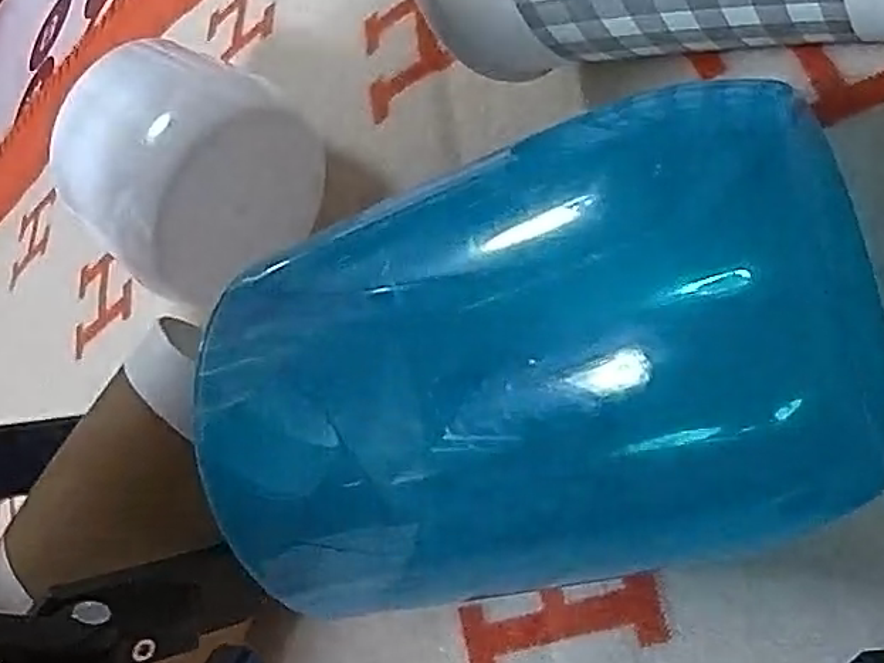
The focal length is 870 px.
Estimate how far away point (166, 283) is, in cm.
20.6
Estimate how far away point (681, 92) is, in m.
0.112
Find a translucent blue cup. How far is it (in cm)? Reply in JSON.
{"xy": [615, 348], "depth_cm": 10.8}
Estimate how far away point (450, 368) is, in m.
0.119
